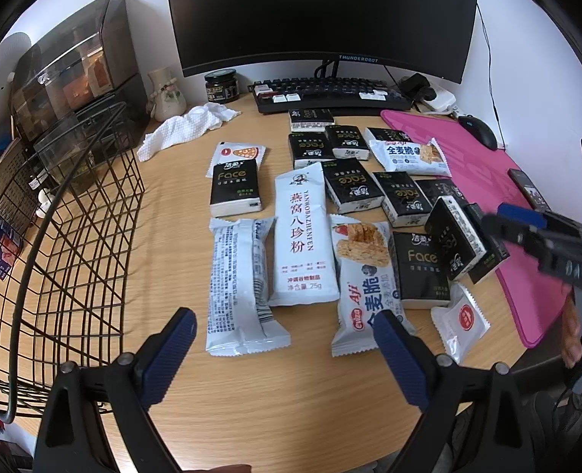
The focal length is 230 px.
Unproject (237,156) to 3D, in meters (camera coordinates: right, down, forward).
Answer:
(-0.064, -0.096, 0.263)

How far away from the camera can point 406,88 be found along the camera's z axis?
1.378 ft

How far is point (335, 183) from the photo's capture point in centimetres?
21.5

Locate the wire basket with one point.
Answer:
(59, 252)

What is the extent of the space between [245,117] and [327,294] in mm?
323

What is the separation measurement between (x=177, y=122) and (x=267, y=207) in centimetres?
22.0

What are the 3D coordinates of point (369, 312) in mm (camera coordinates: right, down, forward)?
(50, 47, 135)

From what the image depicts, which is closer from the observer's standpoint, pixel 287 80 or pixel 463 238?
pixel 463 238

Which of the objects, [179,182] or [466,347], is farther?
[179,182]

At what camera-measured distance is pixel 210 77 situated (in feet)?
1.16

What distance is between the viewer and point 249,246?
0.529 feet

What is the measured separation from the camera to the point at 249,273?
0.15m

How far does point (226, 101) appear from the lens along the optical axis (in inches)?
15.41

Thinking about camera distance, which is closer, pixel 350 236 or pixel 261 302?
pixel 261 302

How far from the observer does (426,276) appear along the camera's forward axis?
0.508ft

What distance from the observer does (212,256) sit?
0.19 meters

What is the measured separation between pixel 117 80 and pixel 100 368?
0.40m

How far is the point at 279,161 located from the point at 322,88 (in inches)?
8.82
